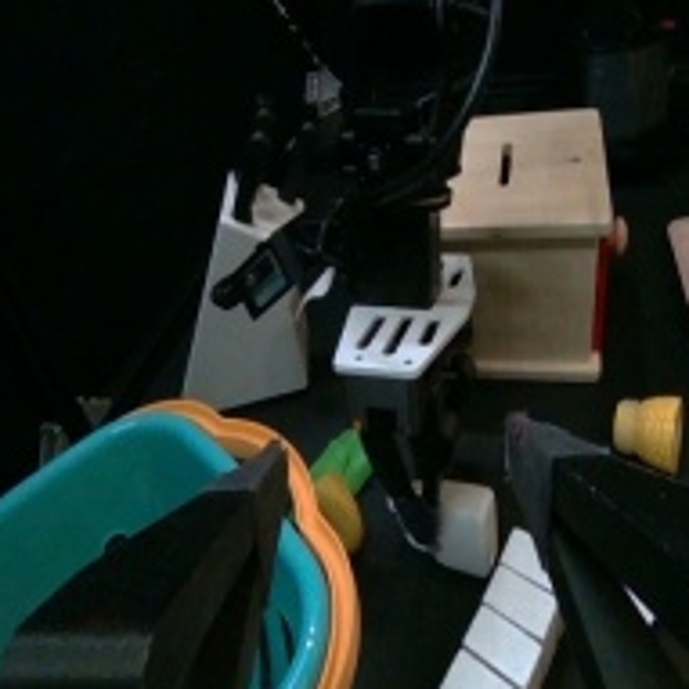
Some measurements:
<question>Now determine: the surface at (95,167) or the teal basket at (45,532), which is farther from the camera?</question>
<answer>The surface at (95,167)</answer>
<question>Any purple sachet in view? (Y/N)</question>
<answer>N</answer>
